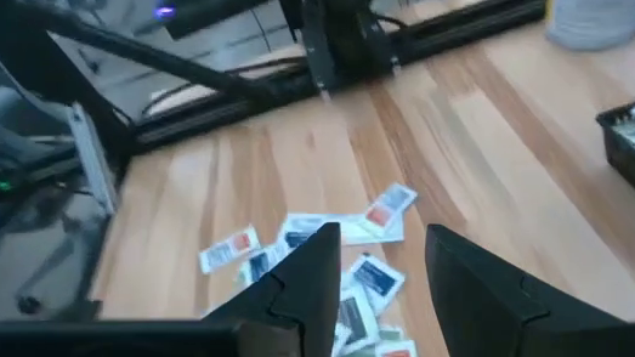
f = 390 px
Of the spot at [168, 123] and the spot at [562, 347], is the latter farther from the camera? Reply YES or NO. NO
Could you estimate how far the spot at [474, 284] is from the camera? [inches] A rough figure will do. 3 inches
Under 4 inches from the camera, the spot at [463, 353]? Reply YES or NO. YES
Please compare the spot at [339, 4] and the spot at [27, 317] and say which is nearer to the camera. the spot at [339, 4]
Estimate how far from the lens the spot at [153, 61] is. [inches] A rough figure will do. 20 inches
